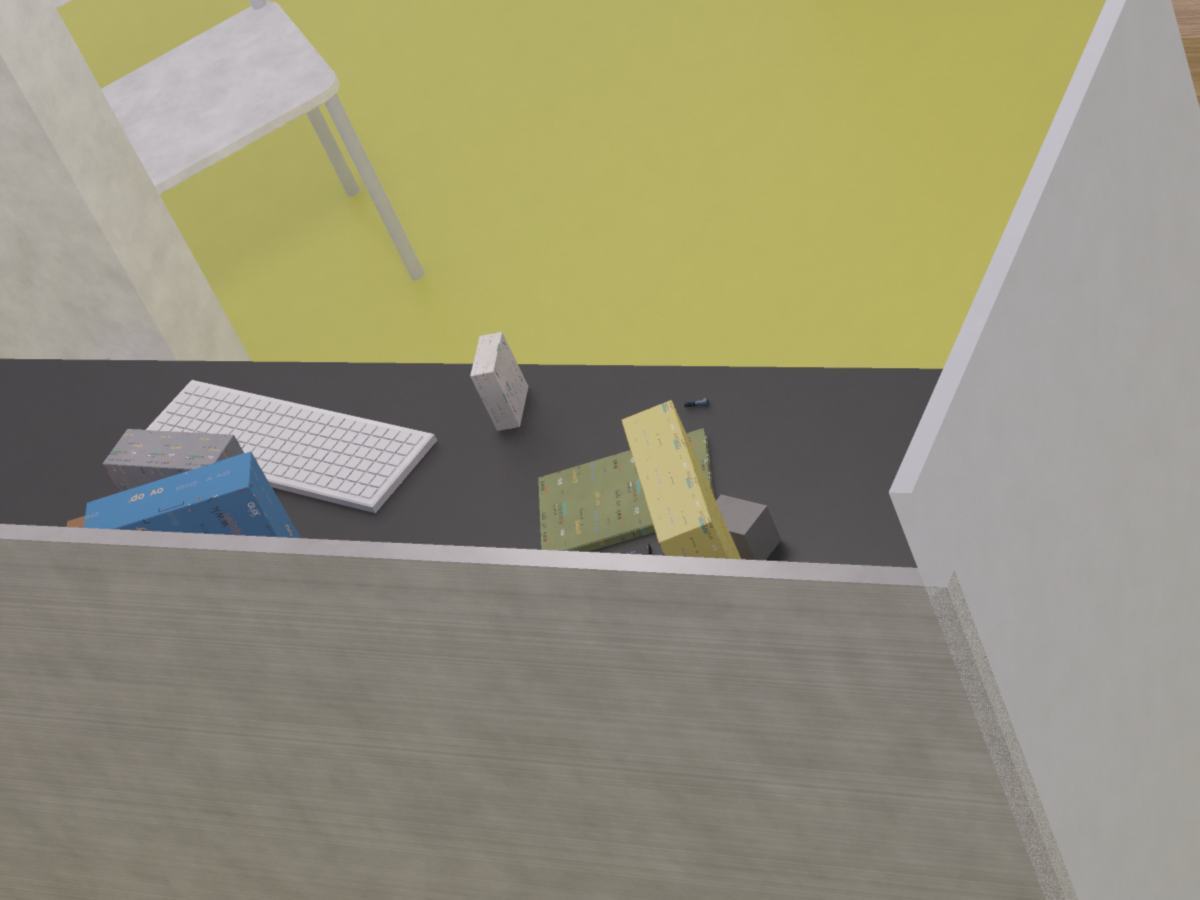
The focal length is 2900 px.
> depth from camera for the box @ <499, 381>
(Unit: feet)
11.4ft.
> Report the depth value at the keyboard @ <304, 443>. (Unit: feet)
11.9ft.
> The spot at <542, 542> to the box @ <499, 381>, how far in feet?
0.8ft.
